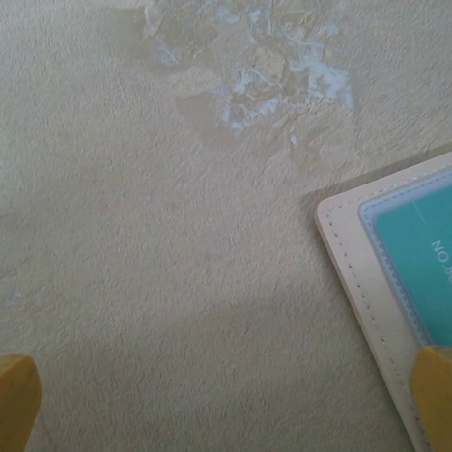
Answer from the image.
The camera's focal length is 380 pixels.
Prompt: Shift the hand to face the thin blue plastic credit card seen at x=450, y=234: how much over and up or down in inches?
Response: 2.4 inches right; 1.1 inches up

